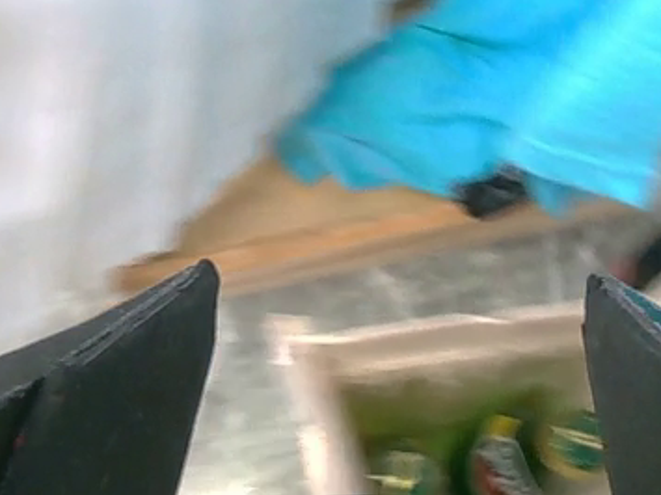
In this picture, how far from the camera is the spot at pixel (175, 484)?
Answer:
Approx. 135 millimeters
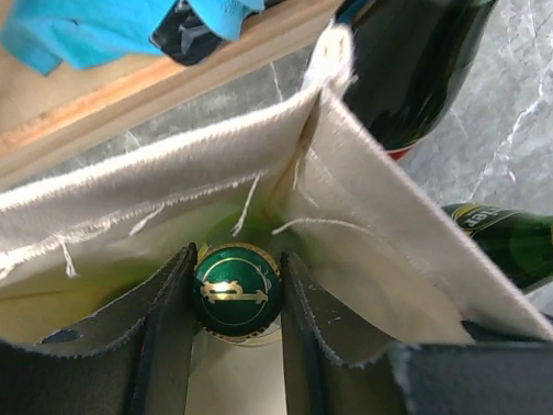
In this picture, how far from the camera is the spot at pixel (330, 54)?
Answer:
Approx. 78 millimeters
